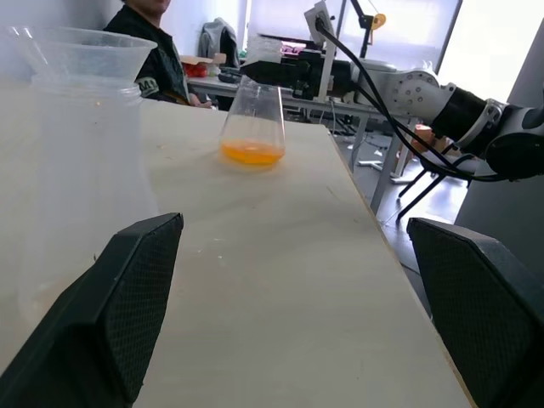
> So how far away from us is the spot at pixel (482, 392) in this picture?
The estimated depth of the spot at pixel (482, 392) from the camera is 6.7cm.
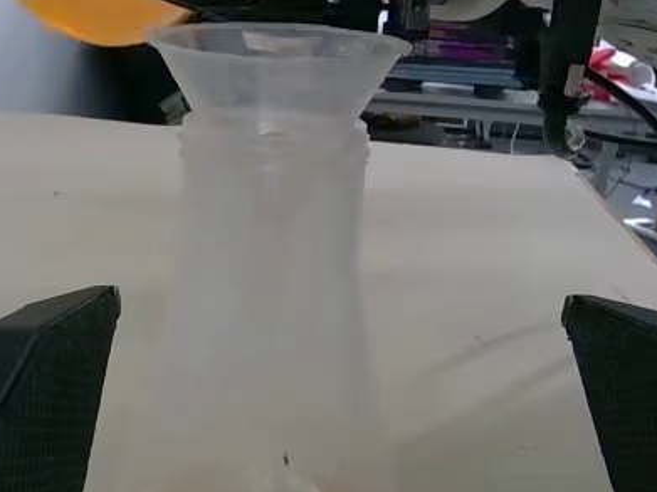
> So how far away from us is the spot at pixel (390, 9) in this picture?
The estimated depth of the spot at pixel (390, 9) from the camera is 19.5cm.
